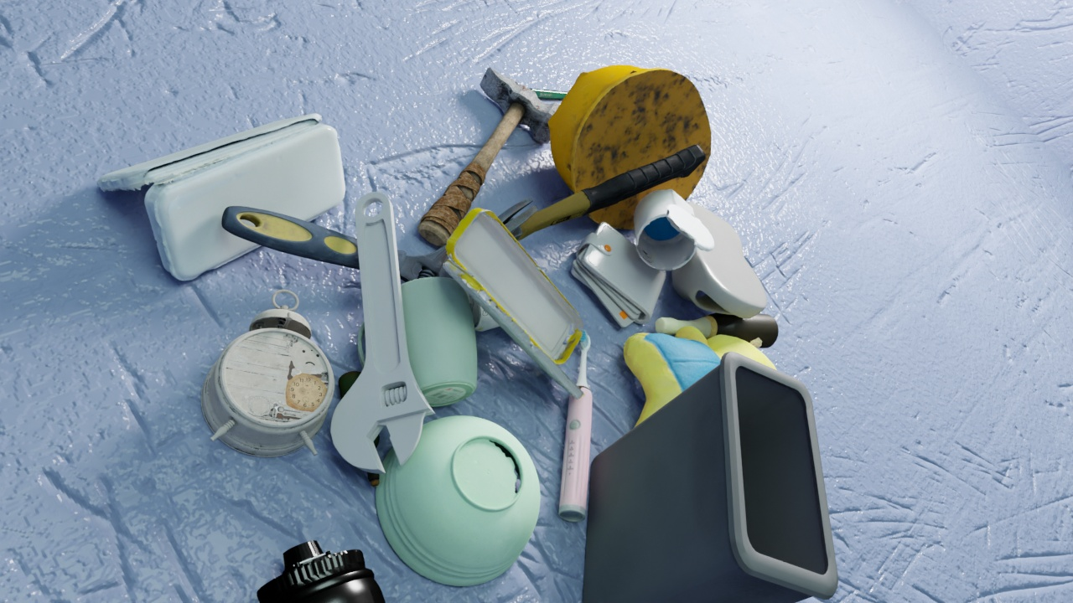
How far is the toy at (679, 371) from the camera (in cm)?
88.3
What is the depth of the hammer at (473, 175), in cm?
94.1
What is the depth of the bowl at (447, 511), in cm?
66.7
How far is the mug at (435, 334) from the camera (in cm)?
72.2
